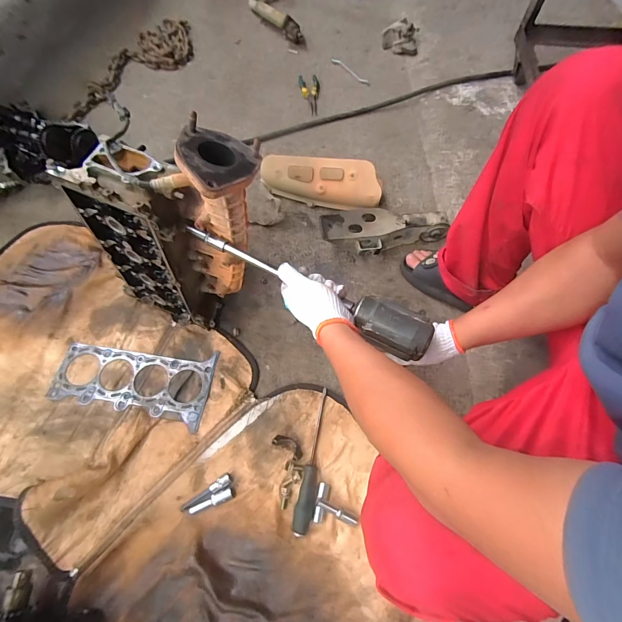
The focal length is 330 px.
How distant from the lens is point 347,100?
3.739 ft

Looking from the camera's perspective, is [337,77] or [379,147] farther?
[337,77]

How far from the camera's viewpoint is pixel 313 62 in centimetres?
123.3

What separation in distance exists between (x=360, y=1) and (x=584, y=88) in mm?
1512

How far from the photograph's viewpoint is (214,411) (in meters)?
0.68

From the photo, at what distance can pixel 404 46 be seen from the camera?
1.23 m

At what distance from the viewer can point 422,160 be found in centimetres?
102.3

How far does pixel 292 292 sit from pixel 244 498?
399 millimetres

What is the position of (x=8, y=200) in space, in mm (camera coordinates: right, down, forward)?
(-841, -307, 930)

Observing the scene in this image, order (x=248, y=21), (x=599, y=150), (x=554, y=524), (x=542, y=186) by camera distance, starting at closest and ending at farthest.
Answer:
(x=554, y=524) → (x=599, y=150) → (x=542, y=186) → (x=248, y=21)

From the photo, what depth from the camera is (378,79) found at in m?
1.20

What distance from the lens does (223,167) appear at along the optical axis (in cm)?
43.7

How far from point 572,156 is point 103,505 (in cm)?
87.7

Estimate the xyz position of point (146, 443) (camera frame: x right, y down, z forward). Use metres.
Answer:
(-0.315, 0.253, 0.640)

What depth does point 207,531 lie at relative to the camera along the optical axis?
58.6 centimetres

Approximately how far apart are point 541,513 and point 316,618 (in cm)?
52.9

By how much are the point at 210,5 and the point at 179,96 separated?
0.55 meters

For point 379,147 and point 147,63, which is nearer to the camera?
point 379,147

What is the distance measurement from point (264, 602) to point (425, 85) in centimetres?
142.6

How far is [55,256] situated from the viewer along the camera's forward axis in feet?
2.73

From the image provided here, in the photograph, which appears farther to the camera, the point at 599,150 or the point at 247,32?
the point at 247,32

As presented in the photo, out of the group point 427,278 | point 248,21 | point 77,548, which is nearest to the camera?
point 77,548

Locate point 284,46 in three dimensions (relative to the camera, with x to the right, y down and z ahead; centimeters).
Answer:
(-10.0, -101.5, 128.3)
